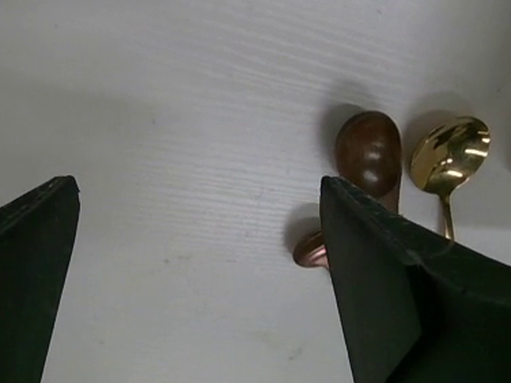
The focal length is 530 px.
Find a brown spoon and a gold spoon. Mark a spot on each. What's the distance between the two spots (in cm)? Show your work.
Brown spoon: at (367, 141), depth ≈ 23.0 cm
Gold spoon: at (451, 152), depth ≈ 24.0 cm
Difference across the image ≈ 4.2 cm
Depth difference = 24.0 - 23.0 = 1.0 cm
Total distance = √(difference across the image² + depth difference²) = √(4.2² + 1.0²) = 4.3 cm
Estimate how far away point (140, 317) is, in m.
0.264
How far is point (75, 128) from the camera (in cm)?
22.5
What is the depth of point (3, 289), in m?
0.099
